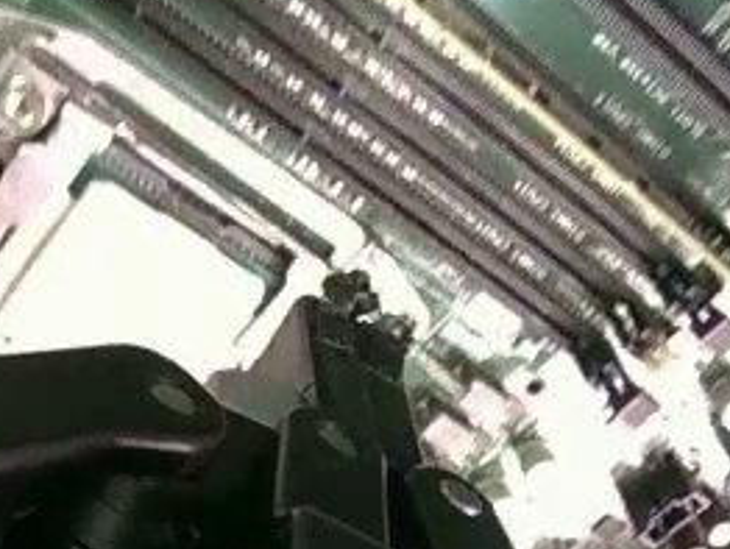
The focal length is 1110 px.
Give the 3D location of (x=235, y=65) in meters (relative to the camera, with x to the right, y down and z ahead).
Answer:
(-0.022, -0.034, 0.188)

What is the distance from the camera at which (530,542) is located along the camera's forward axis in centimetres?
25.0

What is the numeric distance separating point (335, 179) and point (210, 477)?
0.325 feet

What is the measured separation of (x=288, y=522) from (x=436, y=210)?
0.117 meters

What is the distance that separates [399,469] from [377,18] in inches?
3.44

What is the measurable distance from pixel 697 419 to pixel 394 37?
107 millimetres

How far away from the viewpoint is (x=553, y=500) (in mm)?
245

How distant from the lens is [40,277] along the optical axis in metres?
0.197

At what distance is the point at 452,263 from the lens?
21.0 centimetres

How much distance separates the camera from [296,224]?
8.06 inches

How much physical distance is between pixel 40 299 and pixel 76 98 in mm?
38

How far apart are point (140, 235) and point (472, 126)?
0.061 metres

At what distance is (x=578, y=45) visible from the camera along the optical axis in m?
0.198

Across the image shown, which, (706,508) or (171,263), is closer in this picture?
(171,263)

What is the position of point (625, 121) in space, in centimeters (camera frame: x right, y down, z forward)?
(4.5, -2.6, 20.5)

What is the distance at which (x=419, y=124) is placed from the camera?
0.650ft

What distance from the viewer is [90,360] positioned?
0.110 meters

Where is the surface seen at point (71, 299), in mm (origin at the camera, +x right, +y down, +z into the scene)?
(-54, 5, 200)

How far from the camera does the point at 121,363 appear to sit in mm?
113
